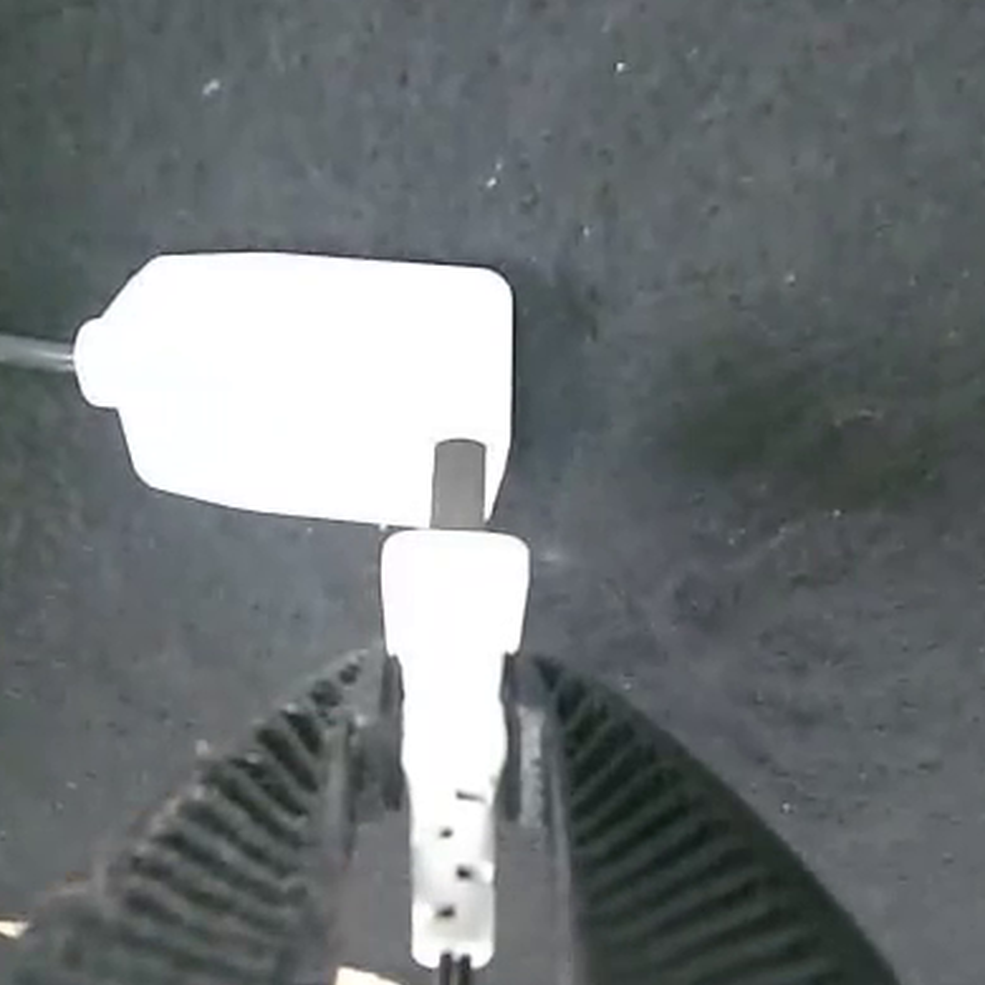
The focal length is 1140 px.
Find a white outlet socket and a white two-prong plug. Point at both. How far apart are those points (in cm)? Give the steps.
White outlet socket: pixel (306, 385), depth ≈ 13.0 cm
White two-prong plug: pixel (458, 627), depth ≈ 12.5 cm
Difference across the image ≈ 3.2 cm
Depth difference = 13.0 - 12.5 = 0.5 cm
Straight-line distance = √(difference across the image² + depth difference²) = √(3.2² + 0.5²) = 3.2 cm
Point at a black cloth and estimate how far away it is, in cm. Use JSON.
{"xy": [935, 322], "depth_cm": 14.4}
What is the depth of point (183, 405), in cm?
13.5
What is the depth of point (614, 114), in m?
0.134
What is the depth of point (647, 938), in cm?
8.9
